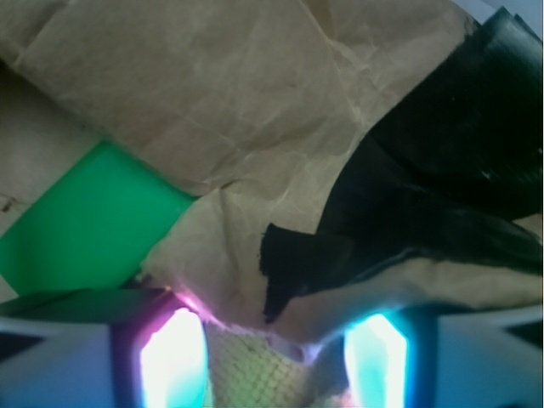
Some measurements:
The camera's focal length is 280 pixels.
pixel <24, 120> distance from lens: 3.0 inches
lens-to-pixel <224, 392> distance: 3.2 inches
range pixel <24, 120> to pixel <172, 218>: 2.2 inches
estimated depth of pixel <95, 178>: 2.6 inches
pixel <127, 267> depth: 2.6 inches
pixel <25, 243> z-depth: 2.5 inches
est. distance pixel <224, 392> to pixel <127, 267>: 1.9 inches
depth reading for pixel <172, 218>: 2.7 inches
